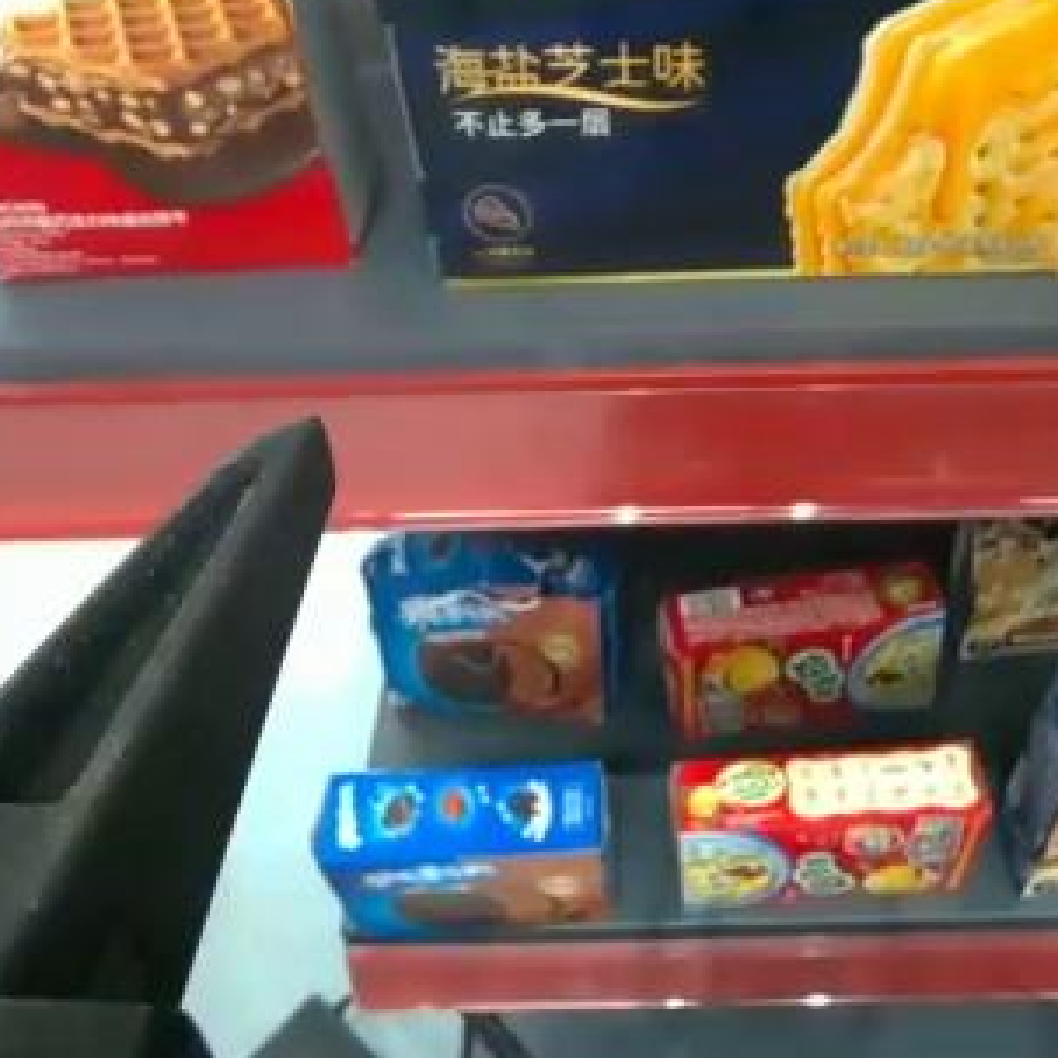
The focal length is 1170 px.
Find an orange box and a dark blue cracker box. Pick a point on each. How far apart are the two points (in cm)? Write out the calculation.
Orange box: pixel (818, 822), depth: about 58.9 cm
Dark blue cracker box: pixel (455, 850), depth: about 57.5 cm
Difference in the image plane: about 18.1 cm
Depth difference = 58.9 - 57.5 = 1.4 cm
Total distance = sqrt(difference in the image plane^2 + depth difference^2) = sqrt(18.1^2 + 1.4^2) = 18.2 cm
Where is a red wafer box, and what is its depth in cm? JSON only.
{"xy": [68, 19], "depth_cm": 25.5}
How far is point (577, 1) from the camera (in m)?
0.240
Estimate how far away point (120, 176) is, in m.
0.285
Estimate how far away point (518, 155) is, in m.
0.268
